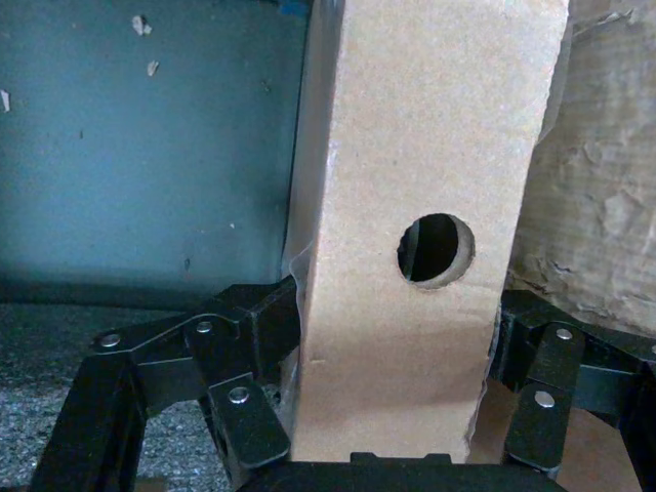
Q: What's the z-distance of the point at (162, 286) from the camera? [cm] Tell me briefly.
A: Approximately 27.8 cm.
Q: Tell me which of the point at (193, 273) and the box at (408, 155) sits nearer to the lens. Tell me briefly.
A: Should be the box at (408, 155).
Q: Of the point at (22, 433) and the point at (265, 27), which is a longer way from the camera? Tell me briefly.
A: It's the point at (265, 27).
